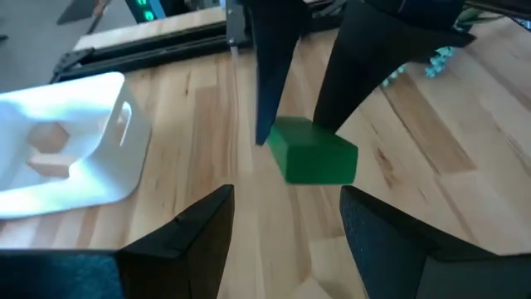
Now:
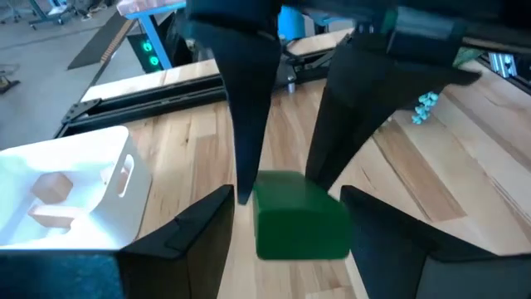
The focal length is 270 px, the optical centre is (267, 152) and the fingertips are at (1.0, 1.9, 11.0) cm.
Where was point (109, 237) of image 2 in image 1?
[107, 185]
